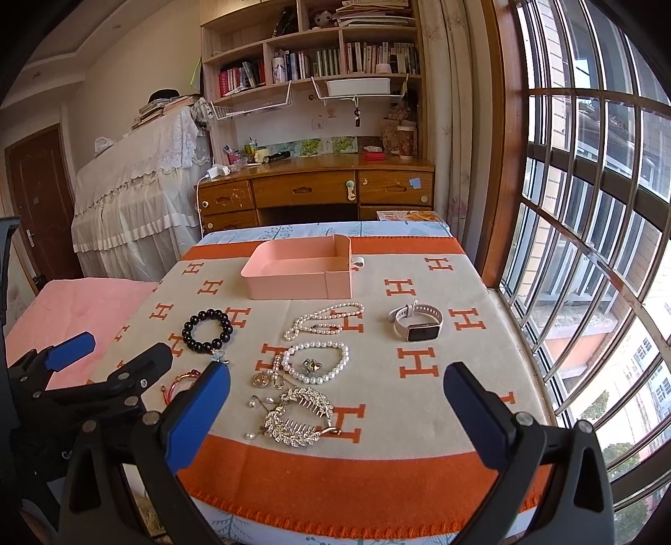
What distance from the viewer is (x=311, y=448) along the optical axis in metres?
0.21

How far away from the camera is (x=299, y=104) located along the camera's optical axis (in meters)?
1.27

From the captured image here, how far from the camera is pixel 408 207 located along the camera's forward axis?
1081mm

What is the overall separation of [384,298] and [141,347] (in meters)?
0.41

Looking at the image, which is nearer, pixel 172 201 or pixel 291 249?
pixel 291 249

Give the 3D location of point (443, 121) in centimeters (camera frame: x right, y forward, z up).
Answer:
(43.3, 81.0, 67.8)

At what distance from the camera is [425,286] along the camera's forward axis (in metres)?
0.40

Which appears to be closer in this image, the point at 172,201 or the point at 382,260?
the point at 382,260

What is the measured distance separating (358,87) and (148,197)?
49.02 inches

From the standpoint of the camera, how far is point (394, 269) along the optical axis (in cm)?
45.0

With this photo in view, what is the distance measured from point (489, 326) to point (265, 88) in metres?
1.44

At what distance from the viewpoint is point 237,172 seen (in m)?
1.21

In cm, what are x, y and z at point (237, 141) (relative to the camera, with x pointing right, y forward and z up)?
(-66.3, 143.0, 99.0)

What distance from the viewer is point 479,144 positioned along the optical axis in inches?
30.40

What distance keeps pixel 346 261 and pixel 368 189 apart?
2.306 feet

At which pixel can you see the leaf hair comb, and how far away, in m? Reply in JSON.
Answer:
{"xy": [300, 418], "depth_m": 0.241}

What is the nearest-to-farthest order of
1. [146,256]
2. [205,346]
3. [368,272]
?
[205,346] < [368,272] < [146,256]

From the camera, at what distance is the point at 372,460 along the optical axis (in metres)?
0.20

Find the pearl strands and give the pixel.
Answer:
(316,363)
